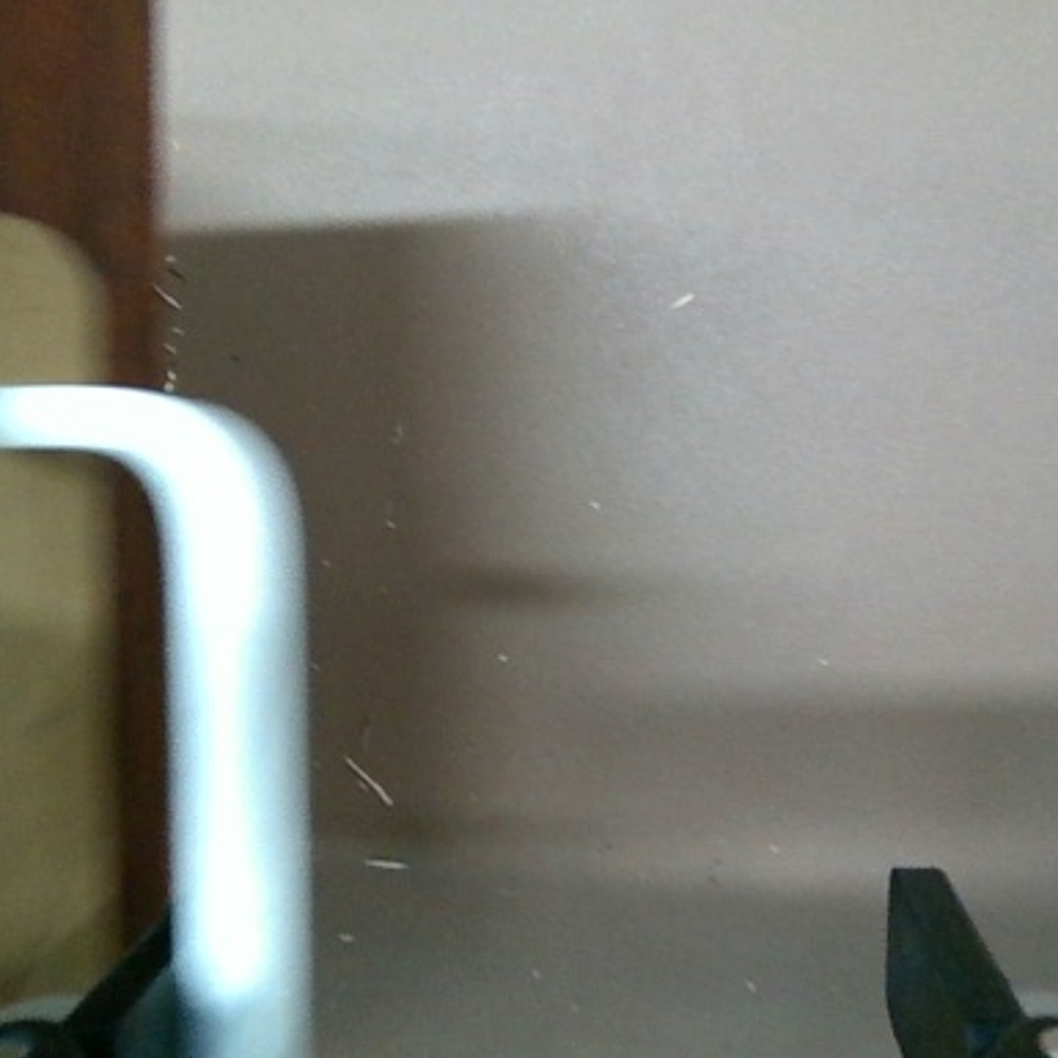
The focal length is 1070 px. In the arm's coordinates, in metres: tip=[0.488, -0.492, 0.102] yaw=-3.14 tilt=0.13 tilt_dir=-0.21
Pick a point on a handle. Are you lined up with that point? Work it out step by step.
Handle: pixel (229, 743)
Where the gripper would land: (661, 722)
Error right in the image ≈ -0.032 m
Error up in the image ≈ 0.038 m
Image right, in the arm's axes = (cos(yaw), sin(yaw)) = (cos(-3.14), sin(-3.14)) = (-1.000, -0.002)
Image up, in the arm's axes = (-sin(yaw), cos(yaw)) = (0.002, -1.000)
Move = error right × image right + error up × image up = -0.032 × (-1.000, -0.002) + 0.038 × (0.002, -1.000) = (0.032, -0.038) m
Goal = tip + move = (0.488, -0.492) + (0.032, -0.038) = (0.520, -0.530) m
Distance to move = √(0.032² + (-0.038)²) = 0.050 m
Lined up (within 0.02 m)? 0.050 ≥ 0.02, so no
